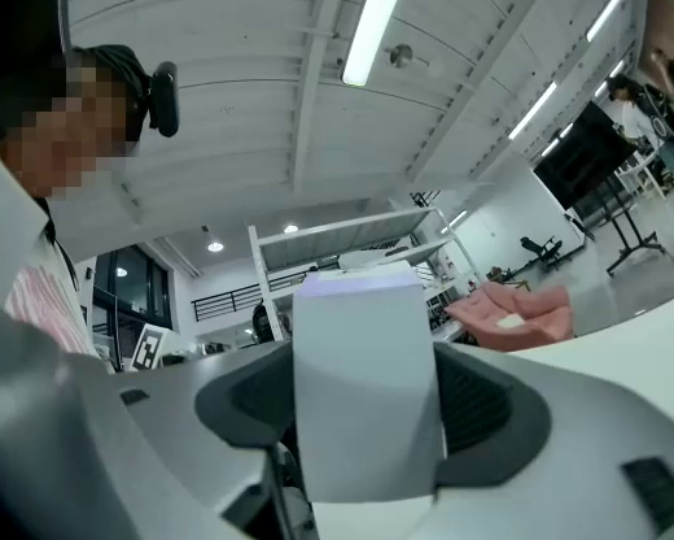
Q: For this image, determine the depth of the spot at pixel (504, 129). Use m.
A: 2.214 m
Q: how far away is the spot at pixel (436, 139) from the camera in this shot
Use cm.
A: 209.8 cm
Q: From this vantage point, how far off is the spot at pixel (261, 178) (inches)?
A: 81.1 in
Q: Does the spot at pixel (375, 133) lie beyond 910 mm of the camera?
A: Yes
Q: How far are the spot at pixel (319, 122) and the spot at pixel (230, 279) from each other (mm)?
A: 7071 mm
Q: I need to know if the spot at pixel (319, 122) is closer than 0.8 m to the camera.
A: No
